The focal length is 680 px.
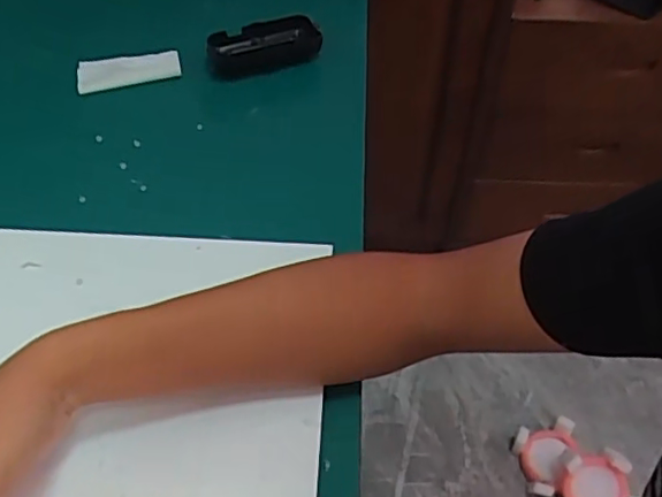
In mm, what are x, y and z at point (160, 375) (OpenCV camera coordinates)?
(-98, 73, 395)

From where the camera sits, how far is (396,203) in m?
1.26

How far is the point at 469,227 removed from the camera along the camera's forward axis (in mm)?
1326

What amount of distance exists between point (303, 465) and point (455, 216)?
95.7 cm

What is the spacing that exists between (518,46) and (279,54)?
1.590 ft

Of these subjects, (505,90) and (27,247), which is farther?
(505,90)

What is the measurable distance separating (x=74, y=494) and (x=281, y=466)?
0.12m

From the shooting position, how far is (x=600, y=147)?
1.16m

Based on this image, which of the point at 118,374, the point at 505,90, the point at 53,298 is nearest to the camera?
the point at 118,374

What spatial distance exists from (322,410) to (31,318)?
0.22 metres

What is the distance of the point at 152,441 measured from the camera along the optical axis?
416 mm

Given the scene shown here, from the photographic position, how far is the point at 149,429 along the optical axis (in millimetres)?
421

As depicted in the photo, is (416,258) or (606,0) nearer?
(416,258)

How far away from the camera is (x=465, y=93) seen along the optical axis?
1.13 metres

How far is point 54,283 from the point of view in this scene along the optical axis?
0.49 metres

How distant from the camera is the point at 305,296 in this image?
1.350ft

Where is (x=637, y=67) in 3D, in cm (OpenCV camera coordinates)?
(46.9, -27.9, 103.4)

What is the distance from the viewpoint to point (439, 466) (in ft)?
4.00

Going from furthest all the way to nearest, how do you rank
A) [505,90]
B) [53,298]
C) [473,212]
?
[473,212] > [505,90] > [53,298]

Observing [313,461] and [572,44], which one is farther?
[572,44]

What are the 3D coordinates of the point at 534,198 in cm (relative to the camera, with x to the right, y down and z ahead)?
(38.1, -9.5, 127.4)

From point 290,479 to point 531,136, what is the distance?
3.002 ft

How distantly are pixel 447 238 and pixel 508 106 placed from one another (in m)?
0.31
